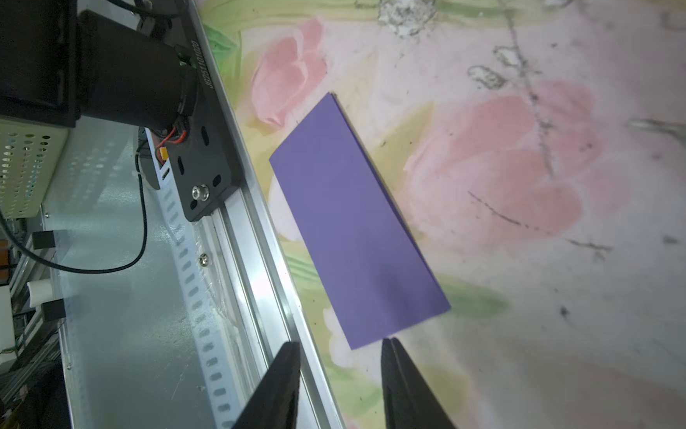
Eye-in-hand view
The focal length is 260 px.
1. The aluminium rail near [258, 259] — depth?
18.5 cm
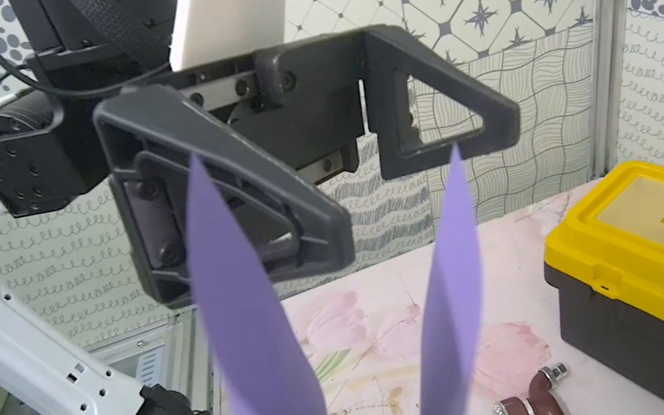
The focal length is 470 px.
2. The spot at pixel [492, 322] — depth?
63.5 cm
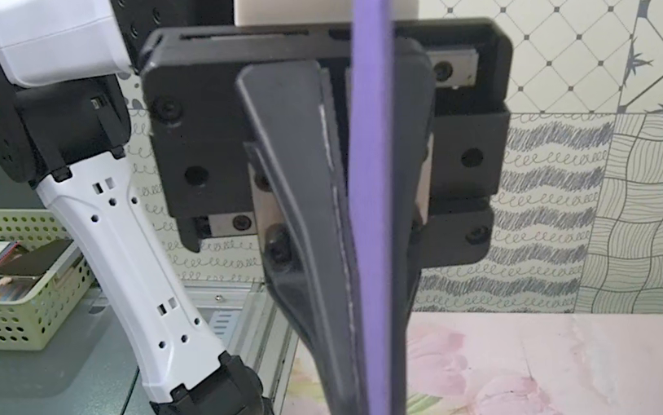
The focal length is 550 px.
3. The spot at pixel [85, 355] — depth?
73.7 cm
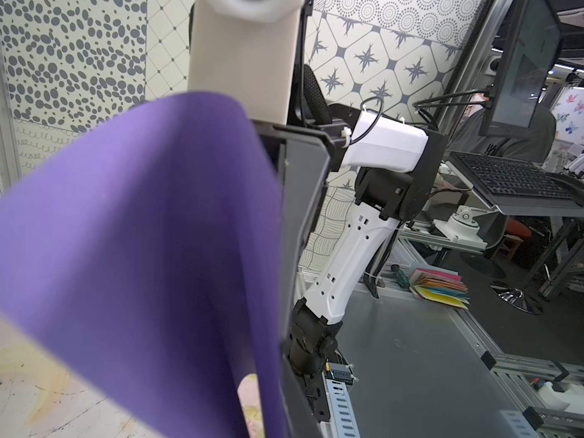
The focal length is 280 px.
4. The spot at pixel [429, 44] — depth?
65.9 cm
